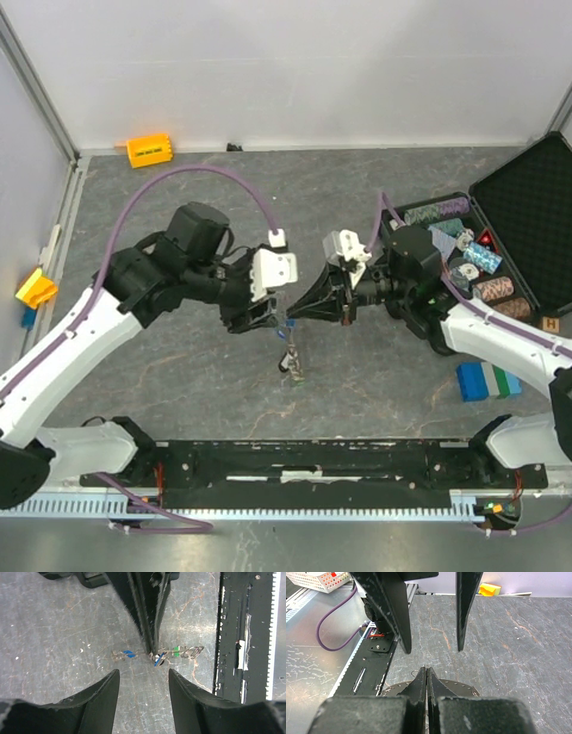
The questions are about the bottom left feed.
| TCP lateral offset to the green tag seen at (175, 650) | Right by 8.1 centimeters. |
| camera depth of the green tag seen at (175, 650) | 37.1 centimeters. |
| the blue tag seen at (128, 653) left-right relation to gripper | Left. |
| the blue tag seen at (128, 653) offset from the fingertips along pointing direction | 16.3 centimeters. |
